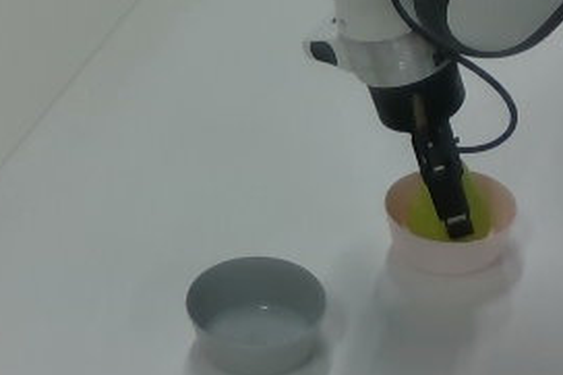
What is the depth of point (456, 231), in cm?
108.6
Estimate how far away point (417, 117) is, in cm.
102.2
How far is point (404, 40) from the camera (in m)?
0.967
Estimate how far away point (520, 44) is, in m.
0.860
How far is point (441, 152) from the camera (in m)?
1.043
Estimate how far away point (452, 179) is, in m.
1.023
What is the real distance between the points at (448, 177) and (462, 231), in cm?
8.5
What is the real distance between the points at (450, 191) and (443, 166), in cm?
2.4
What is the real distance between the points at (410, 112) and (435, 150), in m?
0.043
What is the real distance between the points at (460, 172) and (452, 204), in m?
0.027
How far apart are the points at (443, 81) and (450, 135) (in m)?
0.064
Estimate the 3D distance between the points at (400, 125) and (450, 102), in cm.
4.4
